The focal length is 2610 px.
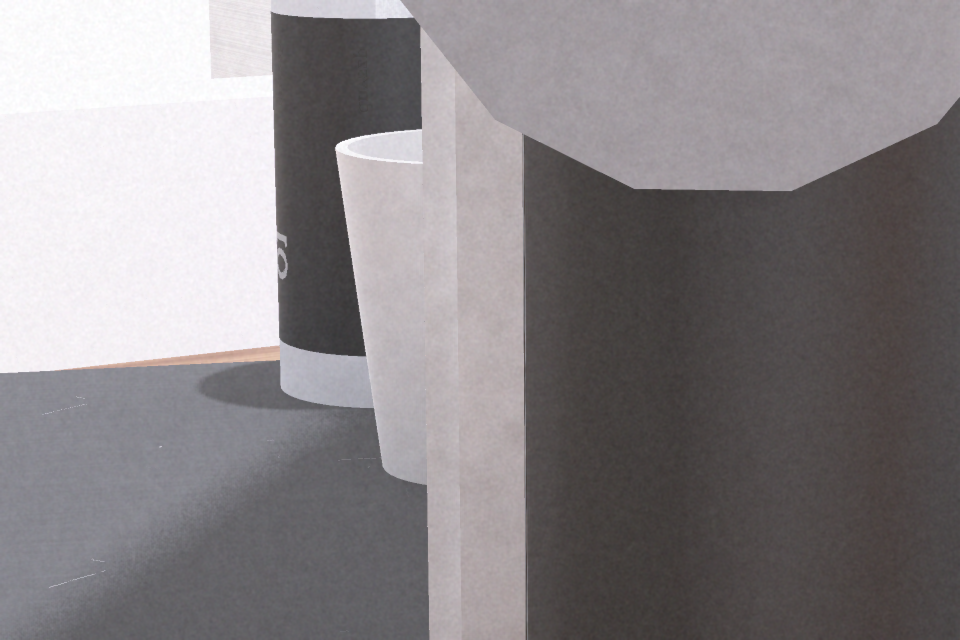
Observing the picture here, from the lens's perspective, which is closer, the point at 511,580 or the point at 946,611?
the point at 946,611

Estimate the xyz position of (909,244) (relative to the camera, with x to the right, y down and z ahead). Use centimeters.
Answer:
(5.0, -0.9, 30.6)

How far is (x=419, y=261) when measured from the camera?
639 millimetres

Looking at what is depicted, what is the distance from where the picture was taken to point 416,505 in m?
0.64

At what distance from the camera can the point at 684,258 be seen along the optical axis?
0.997ft

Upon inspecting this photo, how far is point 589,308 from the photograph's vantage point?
1.026 ft

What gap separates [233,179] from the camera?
2760mm

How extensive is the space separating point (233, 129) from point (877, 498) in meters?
2.47

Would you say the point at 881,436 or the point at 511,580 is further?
the point at 511,580

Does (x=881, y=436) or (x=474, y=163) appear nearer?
(x=881, y=436)

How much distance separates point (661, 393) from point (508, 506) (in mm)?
158

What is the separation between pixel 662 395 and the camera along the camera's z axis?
30.8 cm

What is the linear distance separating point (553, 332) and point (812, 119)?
0.05 metres

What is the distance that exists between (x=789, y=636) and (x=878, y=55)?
7.3cm

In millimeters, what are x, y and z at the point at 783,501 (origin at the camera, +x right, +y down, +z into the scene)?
(36, 21, 307)

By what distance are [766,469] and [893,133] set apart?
46mm

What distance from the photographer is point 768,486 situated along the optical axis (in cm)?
30.7

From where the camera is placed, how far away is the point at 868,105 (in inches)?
11.13

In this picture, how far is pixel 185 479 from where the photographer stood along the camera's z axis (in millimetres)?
667

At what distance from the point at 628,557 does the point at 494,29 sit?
6.8 cm

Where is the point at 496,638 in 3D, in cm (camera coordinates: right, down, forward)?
(0.3, 5.7, 46.9)
